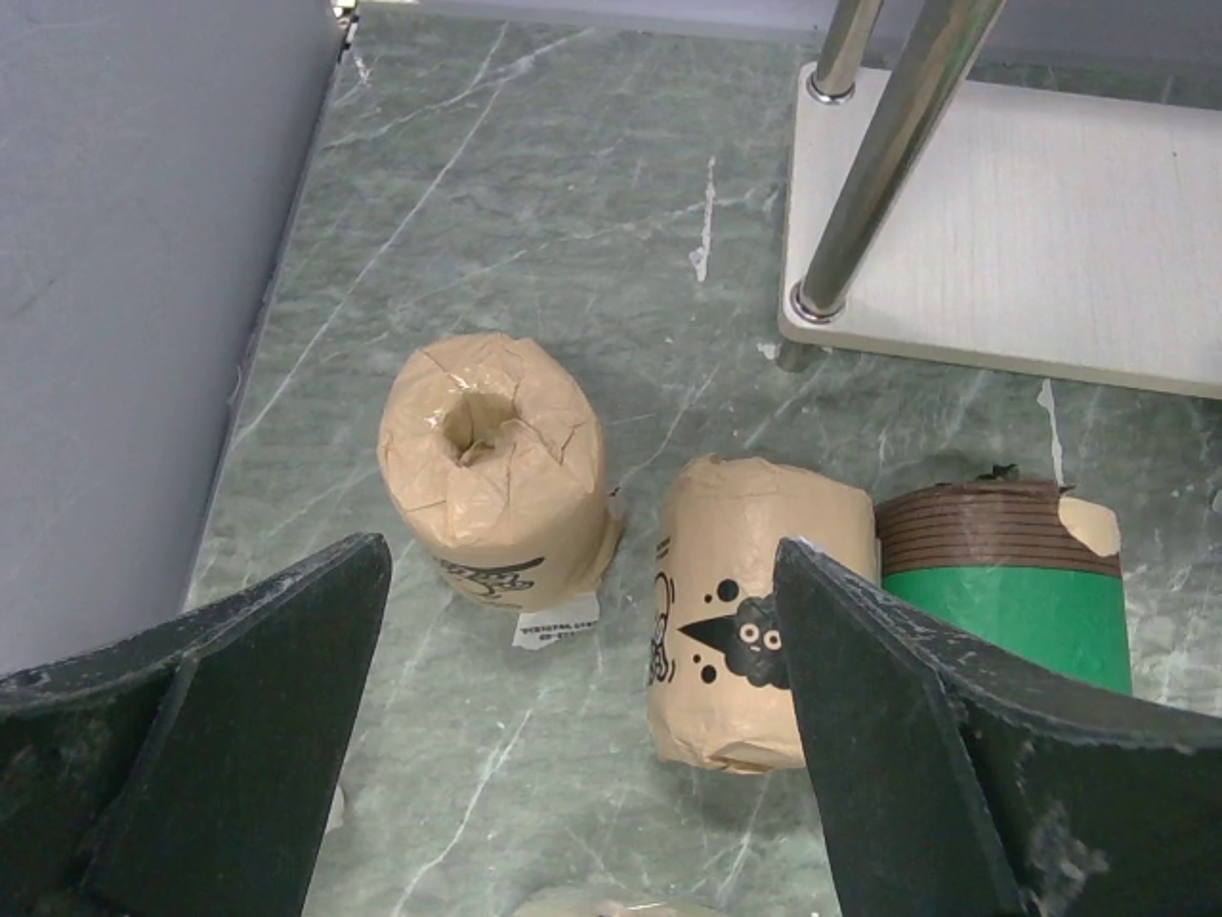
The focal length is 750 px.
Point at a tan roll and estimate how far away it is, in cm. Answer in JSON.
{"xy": [489, 444], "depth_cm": 35.0}
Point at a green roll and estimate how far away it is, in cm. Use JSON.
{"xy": [1012, 562], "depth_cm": 32.7}
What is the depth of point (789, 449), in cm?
45.4
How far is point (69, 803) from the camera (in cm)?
6.8
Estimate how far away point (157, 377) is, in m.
0.41
